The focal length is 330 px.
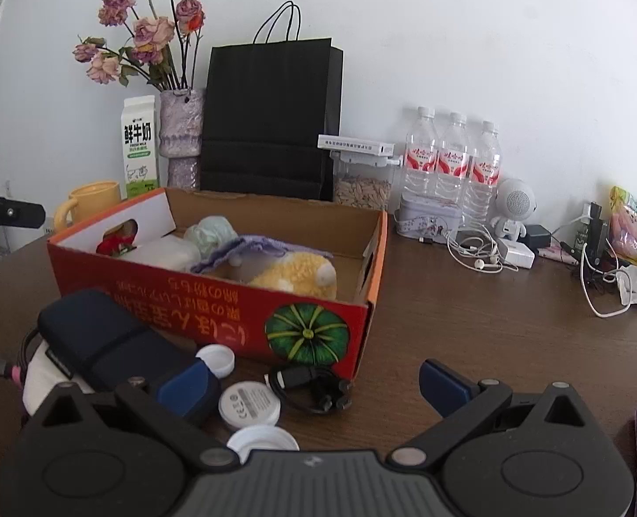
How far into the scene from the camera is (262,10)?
21.66 inches

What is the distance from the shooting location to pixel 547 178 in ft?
1.75

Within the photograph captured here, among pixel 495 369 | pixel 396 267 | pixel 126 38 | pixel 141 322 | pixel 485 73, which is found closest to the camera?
pixel 141 322

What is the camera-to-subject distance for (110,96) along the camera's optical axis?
28.42 inches

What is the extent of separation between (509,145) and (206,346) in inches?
24.58

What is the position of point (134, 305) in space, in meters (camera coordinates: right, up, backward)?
(-0.157, -0.037, -0.245)

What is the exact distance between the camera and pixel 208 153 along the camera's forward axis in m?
0.60

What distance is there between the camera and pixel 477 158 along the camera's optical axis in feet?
1.74

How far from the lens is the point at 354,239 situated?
1.363ft

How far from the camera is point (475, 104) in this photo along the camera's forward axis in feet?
1.73

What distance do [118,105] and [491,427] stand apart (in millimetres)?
1021

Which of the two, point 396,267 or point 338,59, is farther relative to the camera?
point 338,59

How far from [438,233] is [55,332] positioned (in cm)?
52.1

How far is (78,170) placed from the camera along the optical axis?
0.85m

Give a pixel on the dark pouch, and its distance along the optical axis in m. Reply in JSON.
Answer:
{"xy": [93, 340], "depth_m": 0.165}

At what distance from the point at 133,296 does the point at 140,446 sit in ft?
0.73

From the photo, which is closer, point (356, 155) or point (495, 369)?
point (495, 369)

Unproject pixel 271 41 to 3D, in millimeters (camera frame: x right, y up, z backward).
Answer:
(-96, 458, -569)
